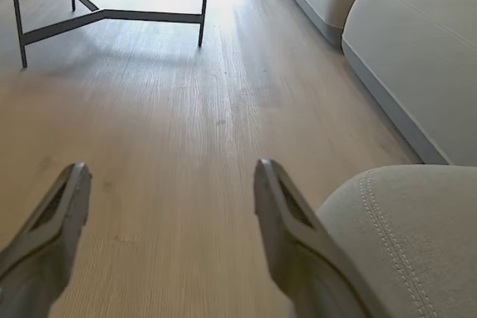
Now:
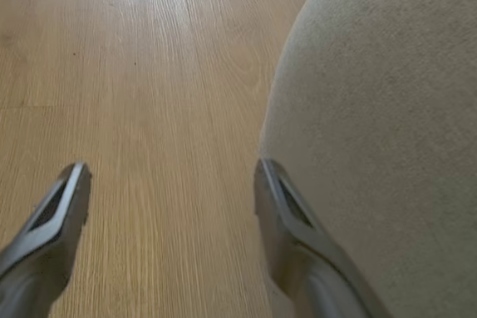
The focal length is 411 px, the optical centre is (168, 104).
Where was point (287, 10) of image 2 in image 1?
[318, 184]
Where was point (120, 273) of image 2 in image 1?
out of view
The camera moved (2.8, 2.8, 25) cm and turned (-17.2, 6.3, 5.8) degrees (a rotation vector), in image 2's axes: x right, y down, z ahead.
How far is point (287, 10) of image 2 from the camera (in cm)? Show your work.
Same point in image 1: (318, 184)
Lens distortion: small
Without the rotation = (318, 184) rotated by (17.2, -6.3, -5.8) degrees = (268, 46)
Parallax in y = 46 - 10 = 36 px
Pixels from centre = 46 - 104 = -58 px
Depth = (focal length × move down - pixels from centre × move ahead) / parallax = (411 × 2.8 - (-58) × 25) / 36 = (1150.8 - (-1450)) / 36 = 2600.8 / 36 = 72.2 cm
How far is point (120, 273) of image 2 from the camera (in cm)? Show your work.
Same point in image 1: out of view, so can't triangulate
Depth by eye ≈ 40.7 cm
